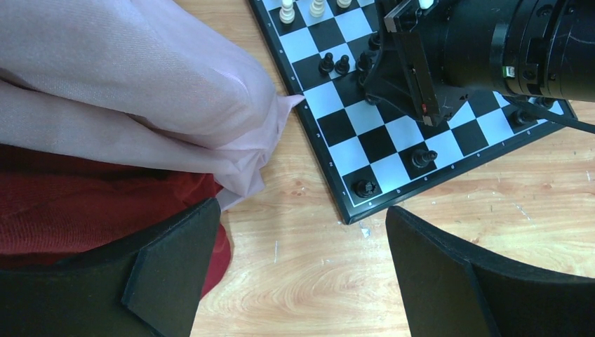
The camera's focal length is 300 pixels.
Input: fingertips to the black pawn @ (327, 64), forward component along the tool axis only? A rough figure will do.
Output: 8 in
Input: From where this photo was taken, how far away is the red cloth @ (77, 201)? A rough figure will do.
Output: 4 in
Input: In 3D, how far are the fingertips from the pink cloth @ (132, 90)? A rough figure will do.
Output: 4 in
Input: left shift needed to align gripper with the black pawn @ (327, 64)?
Output: No
Input: Should the hand be moved left or right to match up with the board @ (364, 137)?
Output: Right
Input: lateral delta fingertips to the red cloth @ (77, 201)
A rough figure will do.
Output: 3 in to the left
